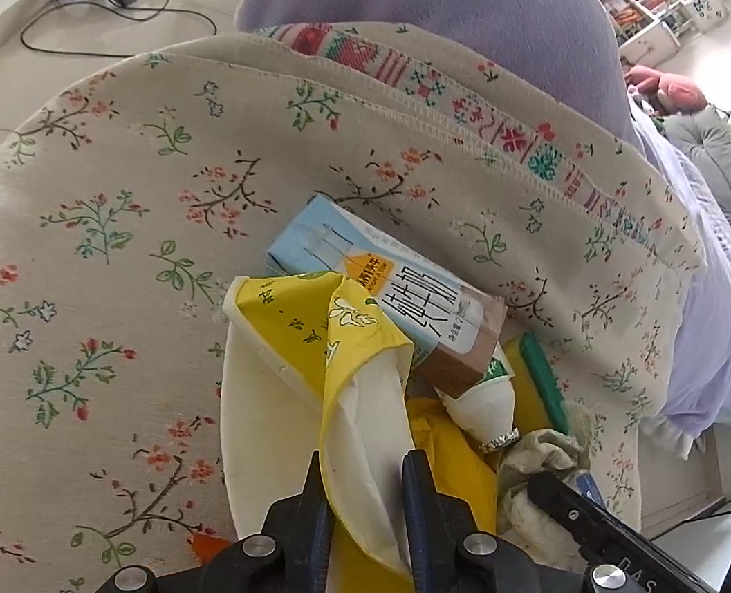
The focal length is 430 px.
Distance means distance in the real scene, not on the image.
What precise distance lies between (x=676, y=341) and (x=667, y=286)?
21.0 cm

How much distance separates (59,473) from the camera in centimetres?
13.1

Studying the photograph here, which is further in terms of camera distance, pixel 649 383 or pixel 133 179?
pixel 649 383

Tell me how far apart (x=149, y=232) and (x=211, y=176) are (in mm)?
54

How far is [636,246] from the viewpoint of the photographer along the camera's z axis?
0.907ft

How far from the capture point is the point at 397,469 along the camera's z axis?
0.106 metres

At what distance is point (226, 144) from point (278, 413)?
0.176 meters

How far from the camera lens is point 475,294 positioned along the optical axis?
0.717 ft

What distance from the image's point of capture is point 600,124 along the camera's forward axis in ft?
0.740

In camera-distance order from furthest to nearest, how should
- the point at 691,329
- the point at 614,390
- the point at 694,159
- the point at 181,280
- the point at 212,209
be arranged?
the point at 694,159 > the point at 691,329 > the point at 614,390 > the point at 212,209 > the point at 181,280

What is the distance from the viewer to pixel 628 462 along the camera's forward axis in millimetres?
368

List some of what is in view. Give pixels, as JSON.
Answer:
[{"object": "yellow wrapper", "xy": [315, 388]}]

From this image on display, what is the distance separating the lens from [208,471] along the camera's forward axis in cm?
16.9

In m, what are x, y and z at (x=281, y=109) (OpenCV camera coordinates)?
(-0.047, -0.106, 0.219)

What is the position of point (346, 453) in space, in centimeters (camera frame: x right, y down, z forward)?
(-0.5, 3.7, 9.6)

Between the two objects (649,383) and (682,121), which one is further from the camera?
(682,121)

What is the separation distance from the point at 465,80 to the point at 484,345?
0.473 ft

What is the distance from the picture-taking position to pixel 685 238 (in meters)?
0.324
